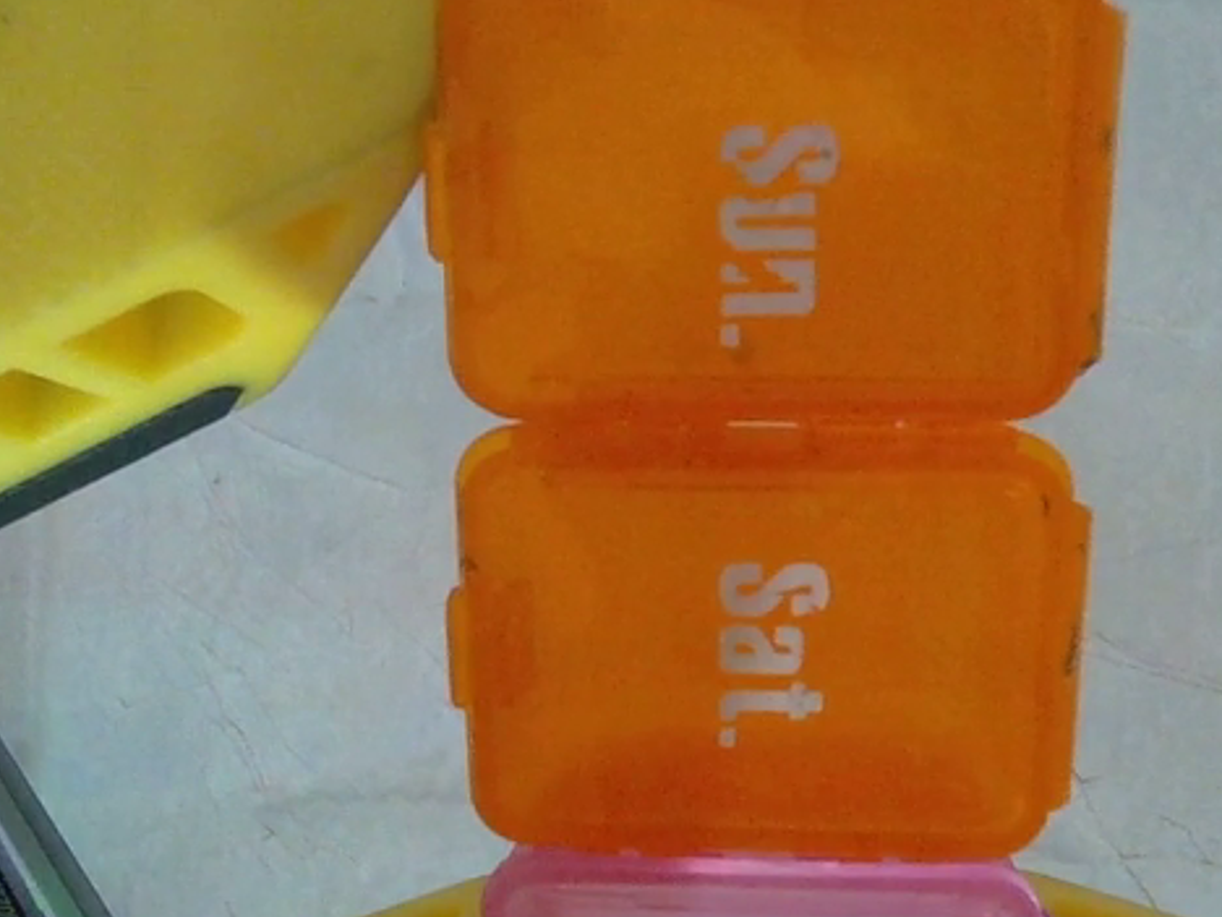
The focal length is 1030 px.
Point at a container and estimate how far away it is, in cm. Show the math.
Location: (763, 649)
Edge pixels: (453, 642), (1077, 642)
Apparent size = 1077 - 453 = 624 px
Real size ≈ 4.0 cm
Distance from the camera = focal length · real size / apparent size = 1030 · 4.0 / 624 = 6.6 cm
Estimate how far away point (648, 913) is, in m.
0.067
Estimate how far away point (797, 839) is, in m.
0.067
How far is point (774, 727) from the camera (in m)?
0.065
